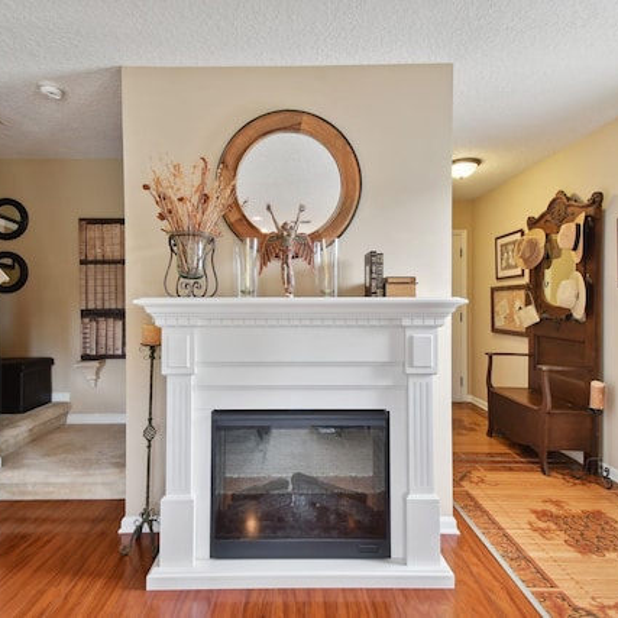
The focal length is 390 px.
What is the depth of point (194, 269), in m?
1.865
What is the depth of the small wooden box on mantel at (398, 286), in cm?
197.1
